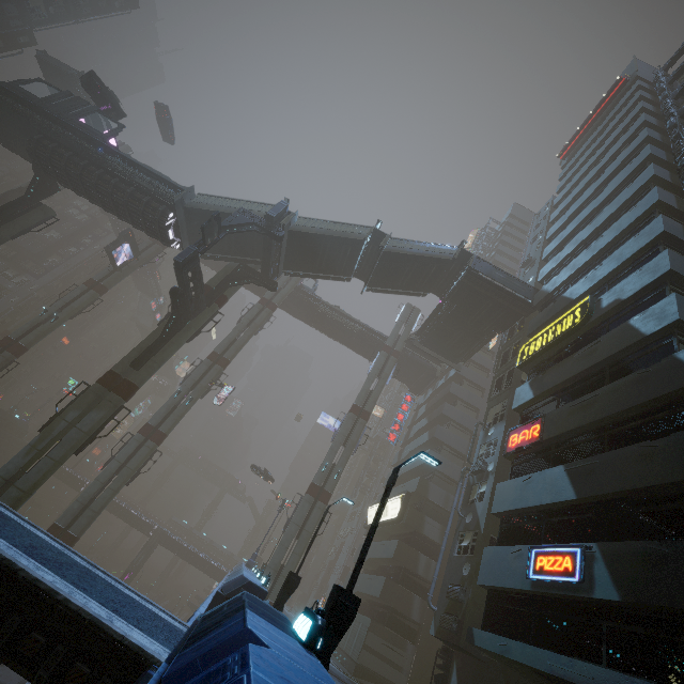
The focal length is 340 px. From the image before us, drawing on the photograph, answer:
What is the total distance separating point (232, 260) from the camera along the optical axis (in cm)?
2805

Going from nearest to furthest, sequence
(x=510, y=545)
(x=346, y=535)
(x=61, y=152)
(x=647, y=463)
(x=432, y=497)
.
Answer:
(x=647, y=463)
(x=510, y=545)
(x=61, y=152)
(x=432, y=497)
(x=346, y=535)

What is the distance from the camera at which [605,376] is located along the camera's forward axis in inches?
563

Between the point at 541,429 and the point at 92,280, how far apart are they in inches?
1676

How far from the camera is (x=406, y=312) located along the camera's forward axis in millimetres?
44906

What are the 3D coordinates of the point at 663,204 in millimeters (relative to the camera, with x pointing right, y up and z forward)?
(16037, 6858, 17078)

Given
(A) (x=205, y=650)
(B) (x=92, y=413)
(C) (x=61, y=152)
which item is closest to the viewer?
(A) (x=205, y=650)

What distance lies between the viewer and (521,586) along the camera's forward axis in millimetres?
12055

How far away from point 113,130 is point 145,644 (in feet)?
100

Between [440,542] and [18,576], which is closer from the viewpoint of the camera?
[18,576]

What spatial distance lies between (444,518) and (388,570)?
6954 mm

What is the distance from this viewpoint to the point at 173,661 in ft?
13.7

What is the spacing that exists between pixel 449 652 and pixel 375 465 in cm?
5036

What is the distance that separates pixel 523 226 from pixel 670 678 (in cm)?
6594

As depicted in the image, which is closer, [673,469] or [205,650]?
[205,650]

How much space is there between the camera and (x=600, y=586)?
9.52 meters

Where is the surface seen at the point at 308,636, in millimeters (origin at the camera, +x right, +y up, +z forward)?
(-509, -4449, 5168)

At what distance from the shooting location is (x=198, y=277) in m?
22.4

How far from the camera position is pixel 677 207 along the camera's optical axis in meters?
17.0

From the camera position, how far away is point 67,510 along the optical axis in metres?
26.0

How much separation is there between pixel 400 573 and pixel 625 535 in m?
24.0

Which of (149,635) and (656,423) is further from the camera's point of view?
(656,423)

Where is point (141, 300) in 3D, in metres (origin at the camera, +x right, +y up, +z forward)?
(-39.33, 8.08, 67.12)
